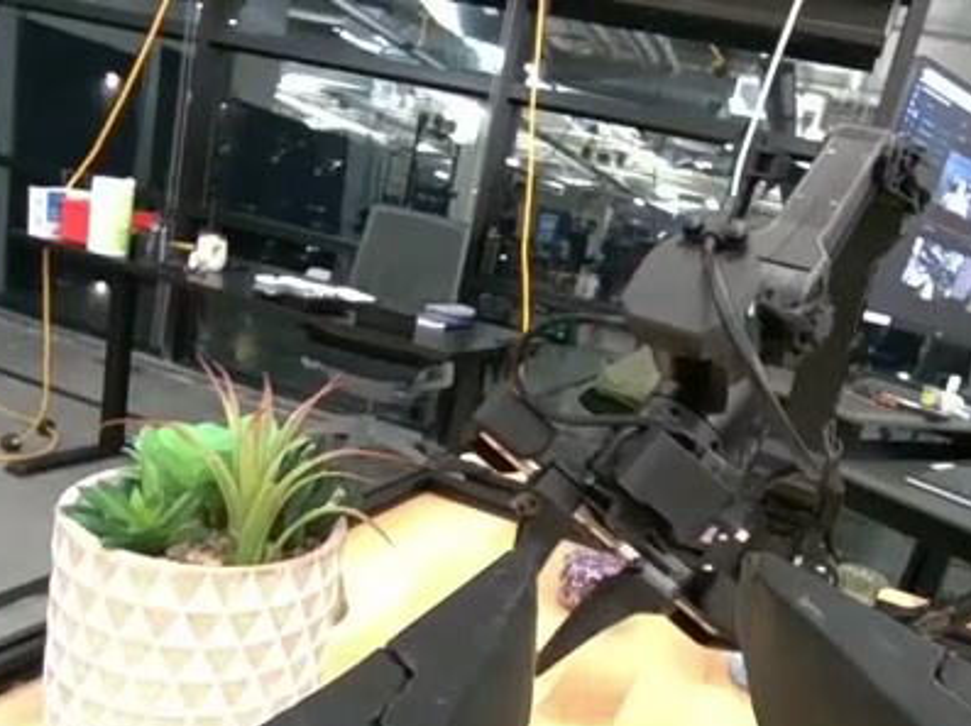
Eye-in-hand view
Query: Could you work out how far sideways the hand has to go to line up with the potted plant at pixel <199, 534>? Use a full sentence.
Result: The lateral offset of the potted plant at pixel <199, 534> from the gripper fingertips is 18 cm to the left.
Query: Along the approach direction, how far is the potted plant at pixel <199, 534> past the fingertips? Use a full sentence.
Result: For the fingertips to be even with the potted plant at pixel <199, 534>, the arm must advance 23 cm.
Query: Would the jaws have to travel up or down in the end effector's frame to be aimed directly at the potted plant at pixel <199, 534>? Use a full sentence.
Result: To aim directly at the potted plant at pixel <199, 534>, the end effector must shift, in its own frame, down.
